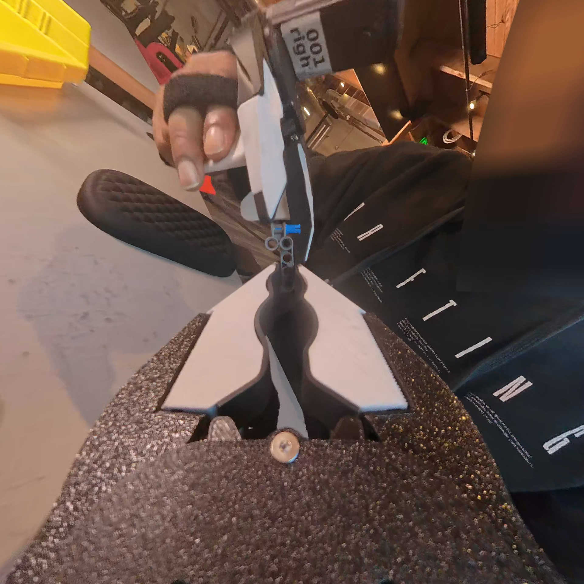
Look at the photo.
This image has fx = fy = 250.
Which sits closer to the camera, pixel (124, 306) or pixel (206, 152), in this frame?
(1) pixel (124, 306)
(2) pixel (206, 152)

2

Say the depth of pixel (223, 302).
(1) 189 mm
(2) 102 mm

2

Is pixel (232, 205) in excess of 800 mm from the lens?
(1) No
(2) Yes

2

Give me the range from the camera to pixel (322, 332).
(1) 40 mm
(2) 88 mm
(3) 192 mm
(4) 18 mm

2

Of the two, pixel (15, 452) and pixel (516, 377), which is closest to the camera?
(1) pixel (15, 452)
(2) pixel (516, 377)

1

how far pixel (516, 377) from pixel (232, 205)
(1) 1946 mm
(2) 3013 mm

1

